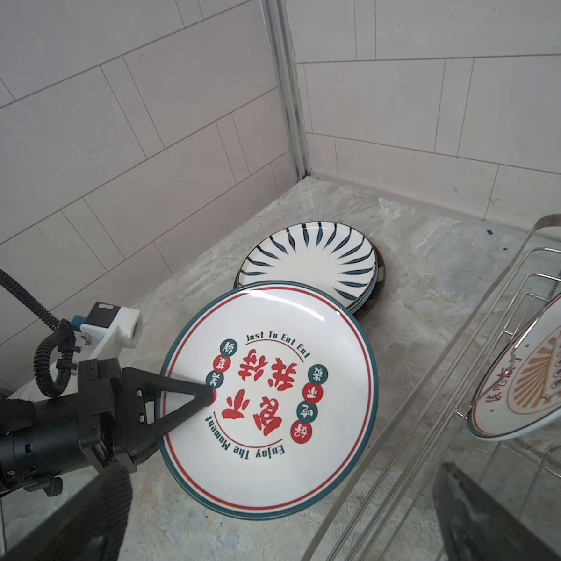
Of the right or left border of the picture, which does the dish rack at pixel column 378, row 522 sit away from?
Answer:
left
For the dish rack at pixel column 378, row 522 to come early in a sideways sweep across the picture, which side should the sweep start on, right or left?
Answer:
right
